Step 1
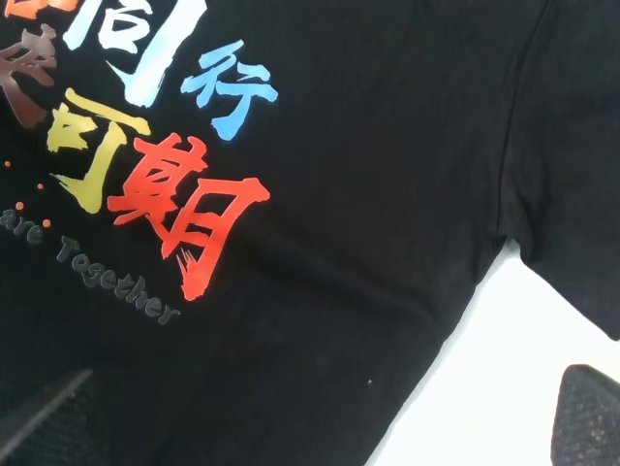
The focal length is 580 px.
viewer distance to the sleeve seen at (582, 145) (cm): 27.0
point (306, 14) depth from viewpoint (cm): 27.9
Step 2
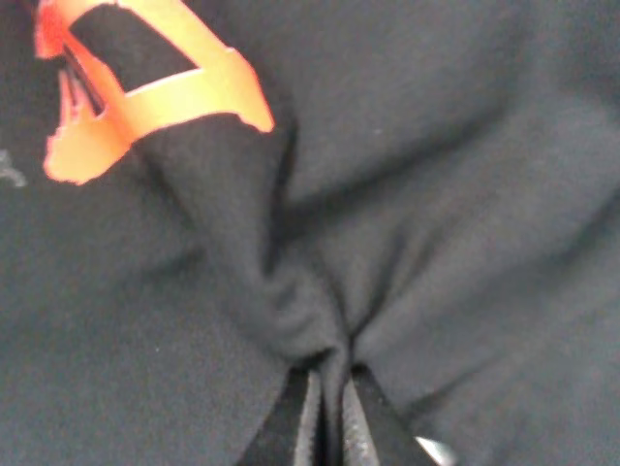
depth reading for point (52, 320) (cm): 13.6
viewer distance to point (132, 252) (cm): 13.5
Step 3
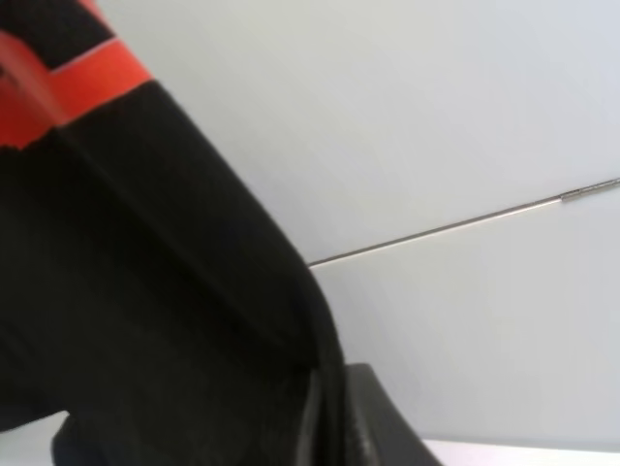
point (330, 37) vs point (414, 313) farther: point (414, 313)
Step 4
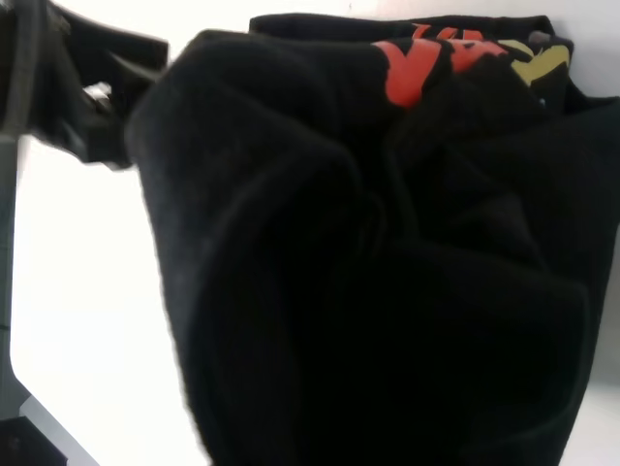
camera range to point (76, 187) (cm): 59.2
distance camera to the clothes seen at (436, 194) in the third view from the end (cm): 13.5
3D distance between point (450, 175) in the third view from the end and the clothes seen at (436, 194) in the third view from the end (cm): 0.5
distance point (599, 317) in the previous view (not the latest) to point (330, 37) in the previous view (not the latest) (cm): 29.6
